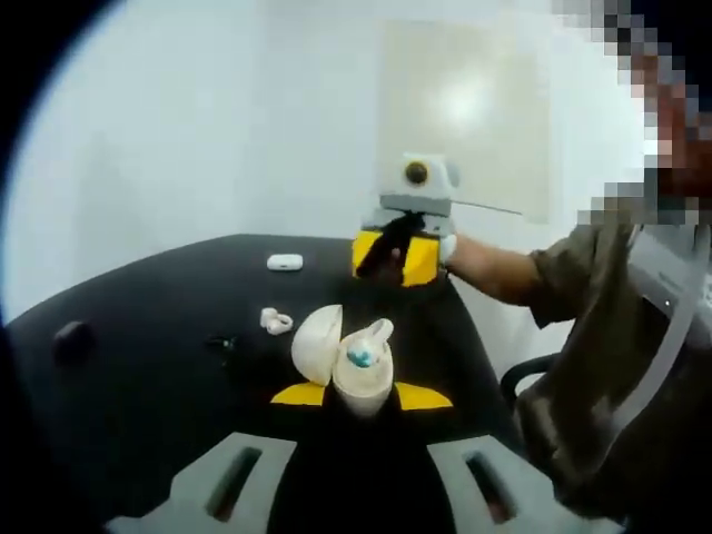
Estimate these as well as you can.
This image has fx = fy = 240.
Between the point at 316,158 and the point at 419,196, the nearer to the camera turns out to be the point at 419,196.
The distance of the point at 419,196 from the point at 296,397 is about 0.21 m.
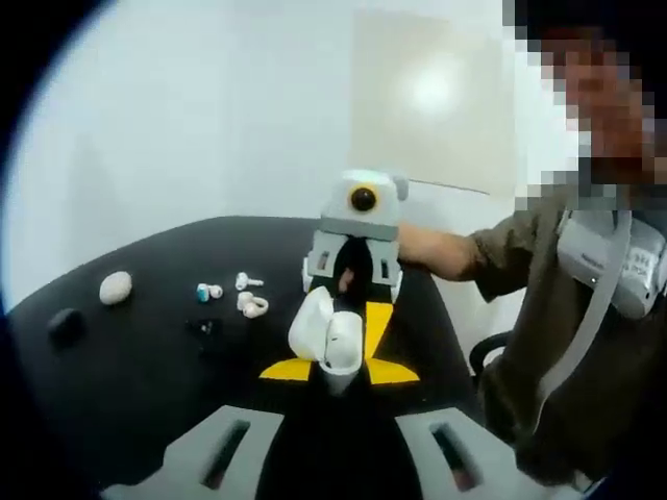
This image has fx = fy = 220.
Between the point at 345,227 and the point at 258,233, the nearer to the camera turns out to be the point at 345,227.
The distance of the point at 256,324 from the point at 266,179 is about 0.64 m.
